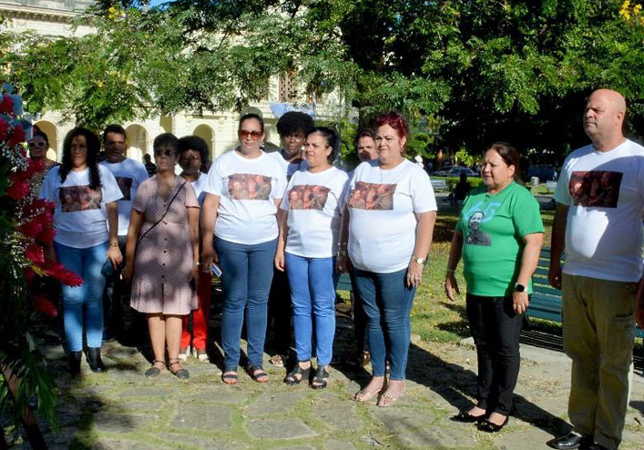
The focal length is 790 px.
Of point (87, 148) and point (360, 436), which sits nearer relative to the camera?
point (360, 436)

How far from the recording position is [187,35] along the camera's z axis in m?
11.8

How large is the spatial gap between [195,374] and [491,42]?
617 centimetres

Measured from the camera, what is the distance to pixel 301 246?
5580 mm

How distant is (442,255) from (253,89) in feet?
16.0

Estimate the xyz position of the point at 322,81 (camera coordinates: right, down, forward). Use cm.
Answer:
(1, -187, 1036)

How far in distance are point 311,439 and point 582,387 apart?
1.58 metres

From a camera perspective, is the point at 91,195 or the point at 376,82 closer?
the point at 91,195

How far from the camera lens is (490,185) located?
4900 millimetres

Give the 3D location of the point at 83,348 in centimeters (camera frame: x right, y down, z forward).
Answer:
(-194, 100, 640)

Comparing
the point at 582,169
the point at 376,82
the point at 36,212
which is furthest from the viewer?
the point at 376,82

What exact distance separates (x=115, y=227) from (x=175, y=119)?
4451 cm

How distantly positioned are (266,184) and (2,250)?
2.78 m

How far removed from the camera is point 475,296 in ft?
16.0

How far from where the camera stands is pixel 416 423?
4.95 meters

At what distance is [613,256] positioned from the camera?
4.21 meters

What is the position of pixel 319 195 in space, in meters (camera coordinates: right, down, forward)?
(-0.02, -0.21, 5.56)

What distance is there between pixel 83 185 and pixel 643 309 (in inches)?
154

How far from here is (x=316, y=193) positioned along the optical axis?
5571 mm

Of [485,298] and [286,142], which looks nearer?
[485,298]

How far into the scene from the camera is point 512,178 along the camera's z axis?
195 inches

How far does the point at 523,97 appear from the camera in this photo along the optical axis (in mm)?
9935

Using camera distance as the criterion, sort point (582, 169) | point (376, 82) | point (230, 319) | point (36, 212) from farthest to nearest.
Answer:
point (376, 82)
point (230, 319)
point (582, 169)
point (36, 212)
